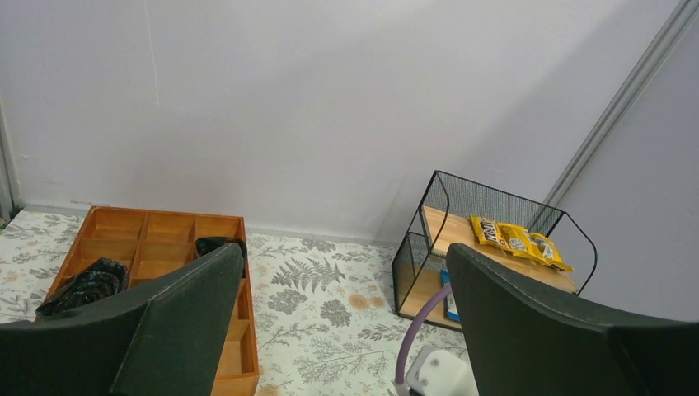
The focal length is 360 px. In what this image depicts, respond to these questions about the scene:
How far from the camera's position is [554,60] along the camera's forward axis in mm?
732

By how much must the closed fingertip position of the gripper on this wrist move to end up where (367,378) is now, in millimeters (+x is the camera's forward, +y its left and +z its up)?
(400, -27, -256)

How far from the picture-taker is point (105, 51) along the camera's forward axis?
1.780ft

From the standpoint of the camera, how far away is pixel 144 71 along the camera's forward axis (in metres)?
0.57

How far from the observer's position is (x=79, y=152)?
2.023 ft

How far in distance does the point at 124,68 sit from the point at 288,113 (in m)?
0.27

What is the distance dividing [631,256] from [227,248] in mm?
920

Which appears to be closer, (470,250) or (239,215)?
(470,250)

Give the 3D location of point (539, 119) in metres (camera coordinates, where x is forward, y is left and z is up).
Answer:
(0.807, -0.431, 0.190)

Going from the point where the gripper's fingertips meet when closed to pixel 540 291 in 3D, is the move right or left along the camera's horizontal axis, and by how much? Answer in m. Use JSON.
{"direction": "right", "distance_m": 0.051}

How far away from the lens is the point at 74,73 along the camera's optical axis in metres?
0.55

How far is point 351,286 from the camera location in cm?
71.4

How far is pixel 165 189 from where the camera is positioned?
69.0cm

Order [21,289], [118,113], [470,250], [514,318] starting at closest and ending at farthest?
[514,318] < [470,250] < [21,289] < [118,113]

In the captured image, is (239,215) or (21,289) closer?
(21,289)

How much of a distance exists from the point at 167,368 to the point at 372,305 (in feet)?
2.06

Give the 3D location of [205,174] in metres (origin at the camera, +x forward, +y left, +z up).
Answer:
(0.693, 0.286, 0.054)

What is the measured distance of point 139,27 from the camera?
1.756ft

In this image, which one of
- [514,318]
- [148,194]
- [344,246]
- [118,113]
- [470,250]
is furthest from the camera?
[344,246]

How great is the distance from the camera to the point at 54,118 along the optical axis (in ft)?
1.90

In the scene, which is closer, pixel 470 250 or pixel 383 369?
pixel 470 250

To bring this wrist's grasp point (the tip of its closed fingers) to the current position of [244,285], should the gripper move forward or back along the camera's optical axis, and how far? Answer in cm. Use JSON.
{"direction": "forward", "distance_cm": 42.7}

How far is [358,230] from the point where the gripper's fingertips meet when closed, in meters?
0.72

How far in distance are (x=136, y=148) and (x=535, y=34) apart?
78.8 cm

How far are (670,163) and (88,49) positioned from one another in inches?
42.83

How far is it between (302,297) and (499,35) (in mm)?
621

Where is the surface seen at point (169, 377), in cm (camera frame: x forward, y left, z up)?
(8.7, 4.5, -4.3)
